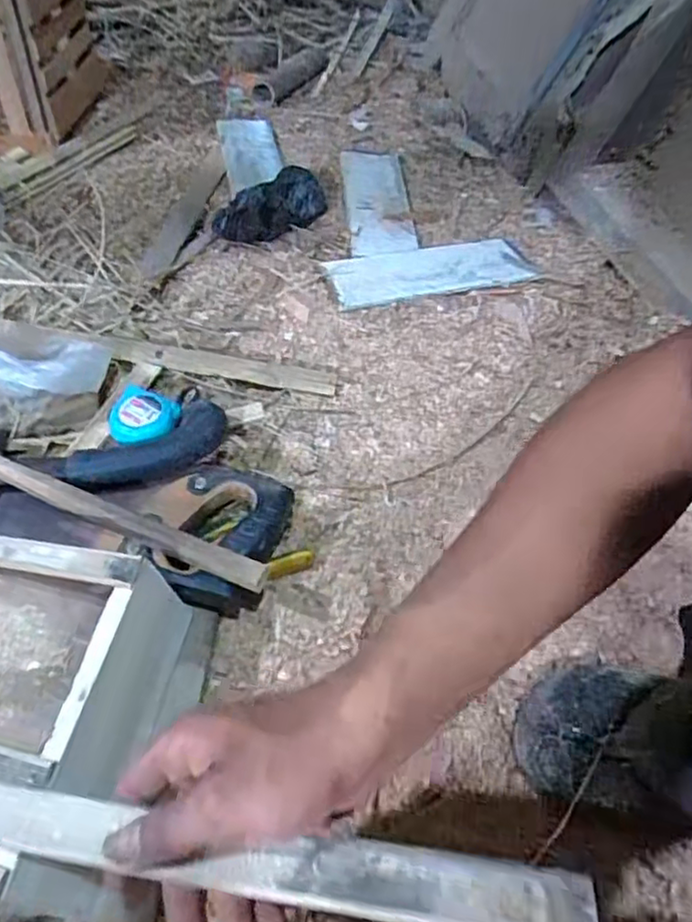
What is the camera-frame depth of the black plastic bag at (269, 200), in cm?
83.7
